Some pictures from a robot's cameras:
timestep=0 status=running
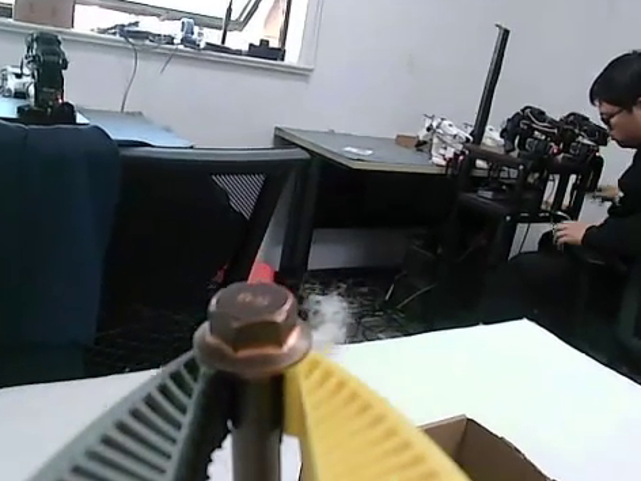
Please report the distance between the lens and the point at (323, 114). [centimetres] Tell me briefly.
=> The point at (323, 114) sits about 285 centimetres away.
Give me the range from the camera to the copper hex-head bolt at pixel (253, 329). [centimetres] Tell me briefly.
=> Close to 11 centimetres.
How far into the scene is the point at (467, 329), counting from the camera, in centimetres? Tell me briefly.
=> That's 79 centimetres.
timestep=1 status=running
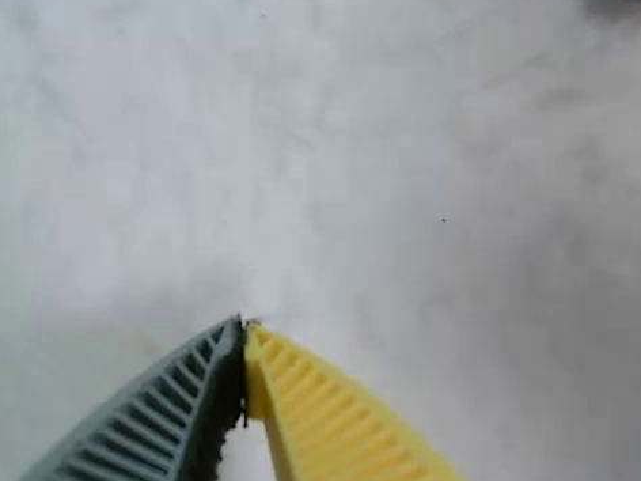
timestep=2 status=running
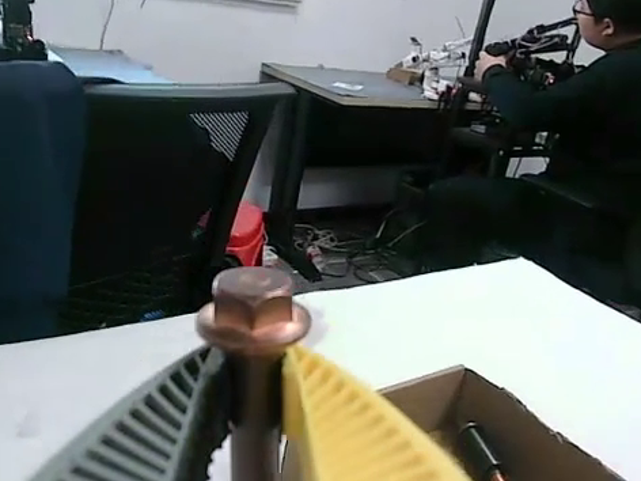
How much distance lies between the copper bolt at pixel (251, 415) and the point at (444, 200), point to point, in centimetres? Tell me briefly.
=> roughly 220 centimetres
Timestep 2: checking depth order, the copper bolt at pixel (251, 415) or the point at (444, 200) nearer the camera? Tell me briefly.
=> The copper bolt at pixel (251, 415) is closest.
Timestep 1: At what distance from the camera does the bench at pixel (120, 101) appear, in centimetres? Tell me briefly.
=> It's roughly 16 centimetres from the lens.
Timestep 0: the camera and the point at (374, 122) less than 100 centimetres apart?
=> No
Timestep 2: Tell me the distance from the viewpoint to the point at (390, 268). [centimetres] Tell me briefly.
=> Roughly 253 centimetres.
